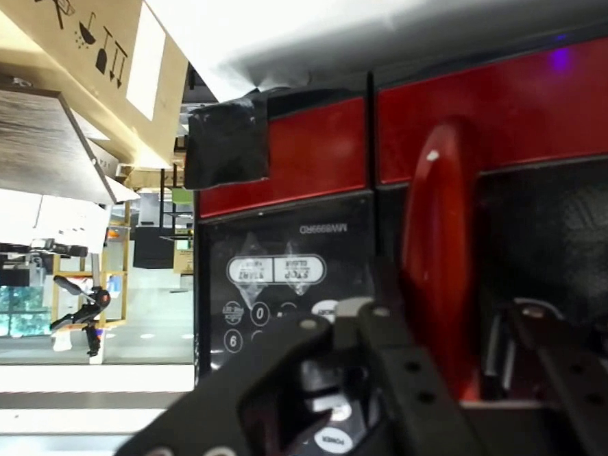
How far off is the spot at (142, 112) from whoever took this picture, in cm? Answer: It's 105.9 cm away.
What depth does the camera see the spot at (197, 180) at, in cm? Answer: The spot at (197, 180) sits about 23.8 cm away.
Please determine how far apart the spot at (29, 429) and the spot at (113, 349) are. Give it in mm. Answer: Looks like 849 mm.
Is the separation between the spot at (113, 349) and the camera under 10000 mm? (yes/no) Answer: yes
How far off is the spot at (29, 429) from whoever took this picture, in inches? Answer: Roughly 163.1 in from the viewpoint.
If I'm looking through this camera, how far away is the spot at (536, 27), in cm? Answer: Close to 20.0 cm.
